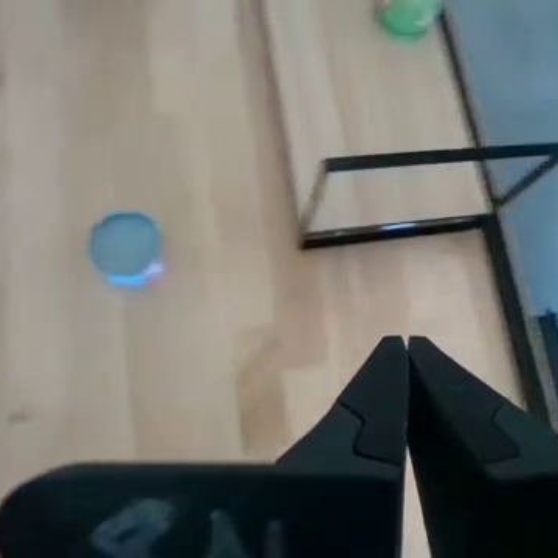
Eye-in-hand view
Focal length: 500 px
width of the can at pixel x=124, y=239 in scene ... 63 millimeters.
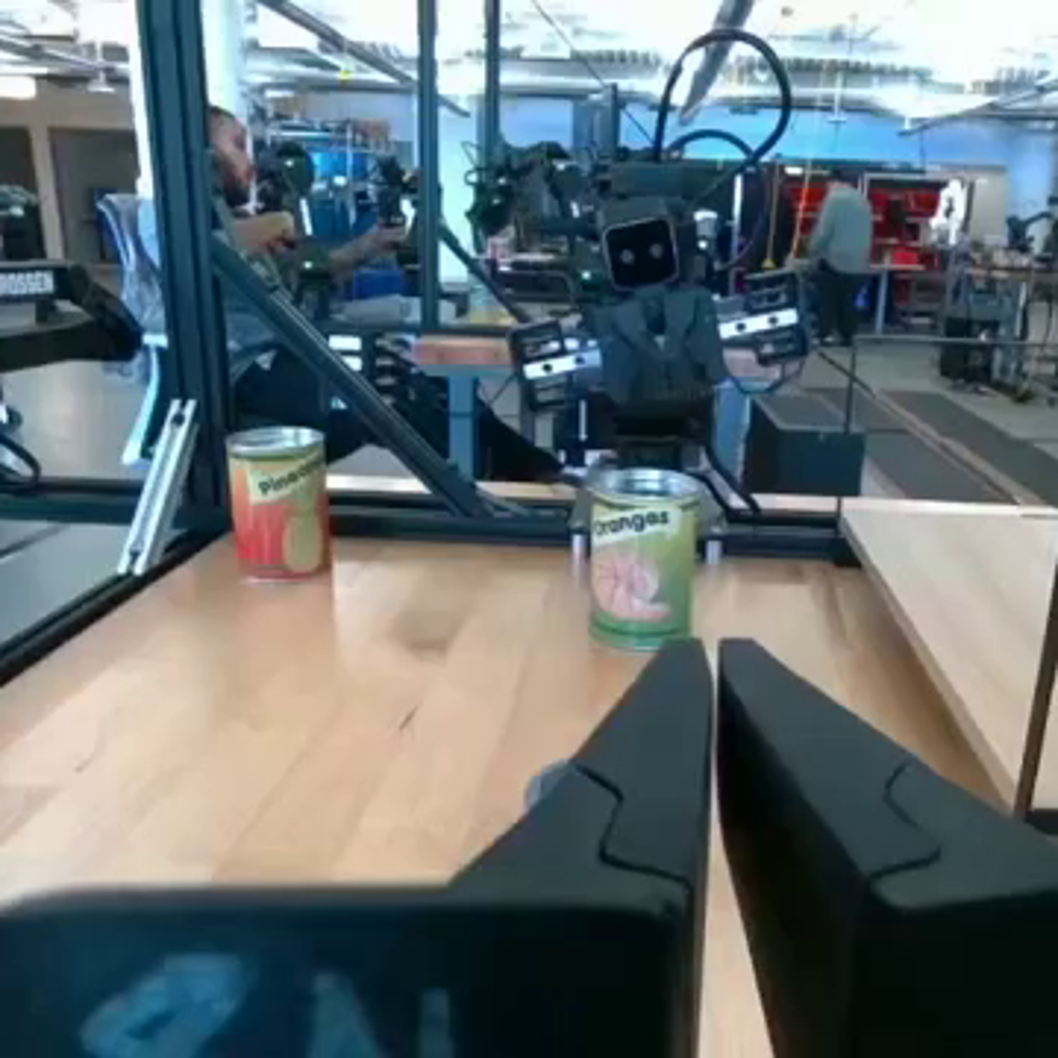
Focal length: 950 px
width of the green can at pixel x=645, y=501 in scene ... 64 millimeters.
